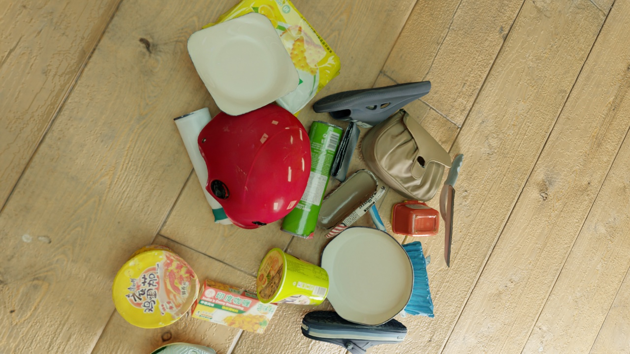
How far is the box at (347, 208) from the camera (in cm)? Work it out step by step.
Edges: (318, 226), (376, 177)
Real size parallel to the image plane: about 15.8 cm
Size in the image = sqrt((376 - 318)^2 + (226 - 177)^2) = 76 px
Focal length: about 450 px
Distance = focal length * real size / size in the image = 450 * 15.8 / 76 = 93.6 cm
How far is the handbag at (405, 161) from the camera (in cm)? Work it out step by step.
Edges: (368, 130), (434, 196)
Real size parallel to the image plane: about 20.3 cm
Size in the image = sqrt((434 - 368)^2 + (196 - 130)^2) = 93 px
Distance = focal length * real size / size in the image = 450 * 20.3 / 93 = 98.2 cm
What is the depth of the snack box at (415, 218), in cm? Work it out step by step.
Edges: (391, 218), (439, 218)
Real size parallel to the image plane: about 10.7 cm
Size in the image = 439 - 391 = 48 px
Distance = focal length * real size / size in the image = 450 * 10.7 / 48 = 100.3 cm
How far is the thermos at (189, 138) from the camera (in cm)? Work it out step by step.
Edges: (190, 112), (231, 223)
Real size parallel to the image plane: about 22.6 cm
Size in the image = sqrt((231 - 190)^2 + (223 - 112)^2) = 118 px
Distance = focal length * real size / size in the image = 450 * 22.6 / 118 = 86.2 cm
